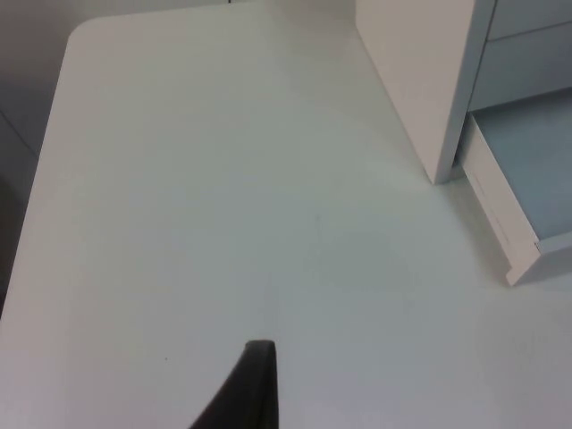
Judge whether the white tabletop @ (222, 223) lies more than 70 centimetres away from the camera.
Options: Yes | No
No

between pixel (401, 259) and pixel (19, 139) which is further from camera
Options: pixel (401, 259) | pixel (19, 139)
pixel (19, 139)

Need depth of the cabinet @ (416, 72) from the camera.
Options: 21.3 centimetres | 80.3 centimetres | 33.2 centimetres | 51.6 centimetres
51.6 centimetres

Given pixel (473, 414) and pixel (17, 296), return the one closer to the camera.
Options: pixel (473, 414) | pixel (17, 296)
pixel (473, 414)

